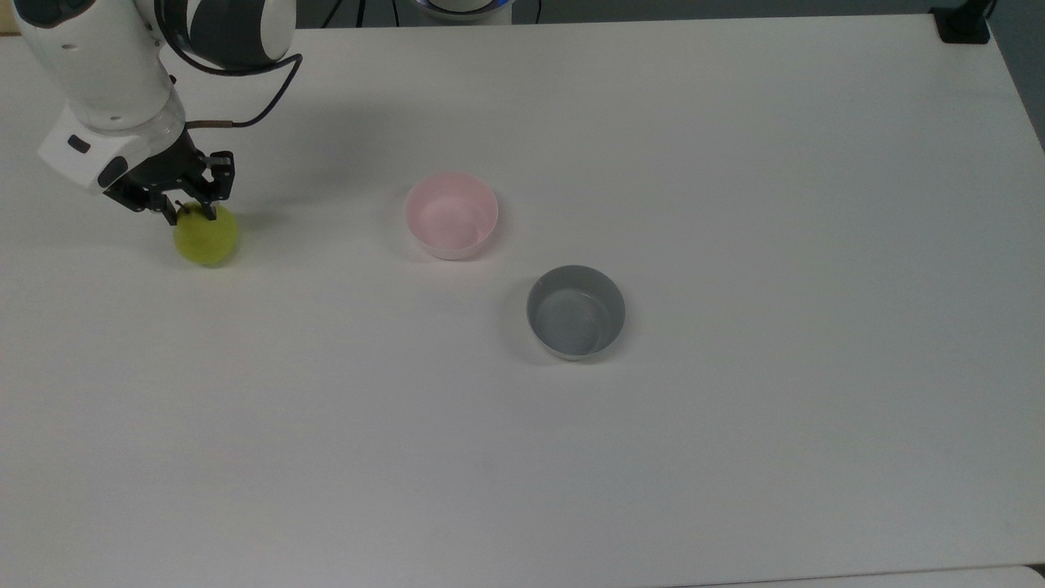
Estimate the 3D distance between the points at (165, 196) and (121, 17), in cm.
30.5
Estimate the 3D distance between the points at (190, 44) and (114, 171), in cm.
13.7
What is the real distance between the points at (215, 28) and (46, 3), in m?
0.117
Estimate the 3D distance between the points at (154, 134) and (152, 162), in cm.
4.9
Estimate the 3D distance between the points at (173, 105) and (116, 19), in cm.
11.7
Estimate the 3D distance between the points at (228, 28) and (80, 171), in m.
0.189
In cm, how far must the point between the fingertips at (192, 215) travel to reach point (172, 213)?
2.2
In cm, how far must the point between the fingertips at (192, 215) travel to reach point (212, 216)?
2.8
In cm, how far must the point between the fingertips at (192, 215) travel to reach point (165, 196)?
4.1
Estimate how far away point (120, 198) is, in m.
0.781
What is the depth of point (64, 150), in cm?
64.4
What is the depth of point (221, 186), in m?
0.803
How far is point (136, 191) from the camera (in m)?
0.806
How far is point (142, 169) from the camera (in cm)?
70.6
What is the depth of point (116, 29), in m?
0.559
